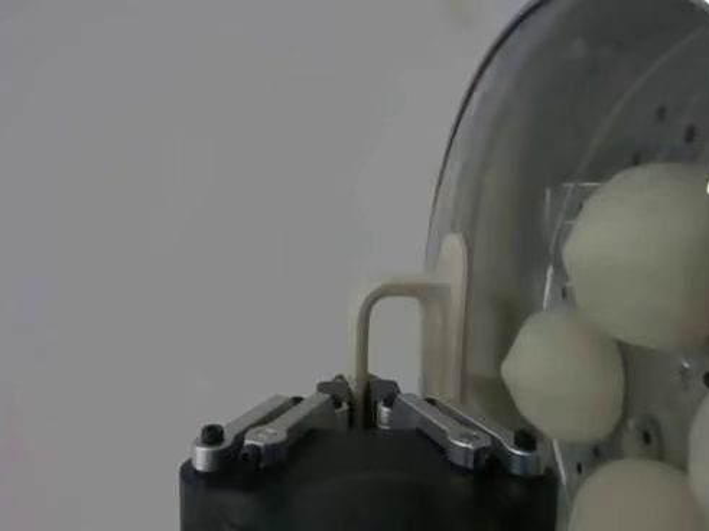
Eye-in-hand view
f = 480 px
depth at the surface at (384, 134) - 55 cm.
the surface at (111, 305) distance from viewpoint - 53 cm.
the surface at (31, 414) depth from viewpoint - 52 cm.
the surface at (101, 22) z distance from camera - 54 cm.
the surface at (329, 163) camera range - 55 cm.
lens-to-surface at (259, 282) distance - 54 cm.
